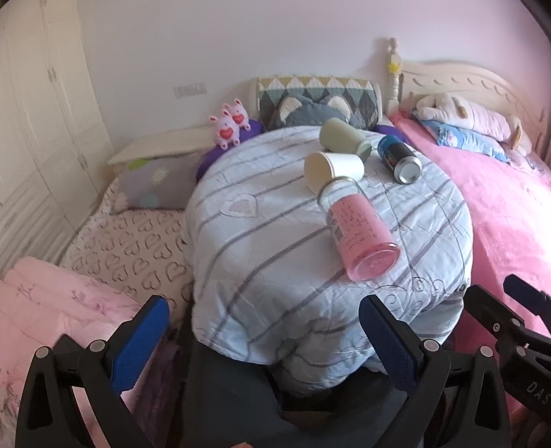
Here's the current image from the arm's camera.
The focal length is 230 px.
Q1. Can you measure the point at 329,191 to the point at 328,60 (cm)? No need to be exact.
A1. I get 123 centimetres.

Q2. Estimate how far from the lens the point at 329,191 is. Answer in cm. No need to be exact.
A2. Roughly 31 centimetres.

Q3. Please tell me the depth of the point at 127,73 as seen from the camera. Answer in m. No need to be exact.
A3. That's 1.19 metres.

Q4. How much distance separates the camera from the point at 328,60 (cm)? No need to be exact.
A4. About 108 centimetres.

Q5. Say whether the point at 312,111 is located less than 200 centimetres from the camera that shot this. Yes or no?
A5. Yes.

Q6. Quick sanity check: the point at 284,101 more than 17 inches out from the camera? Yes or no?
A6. Yes.

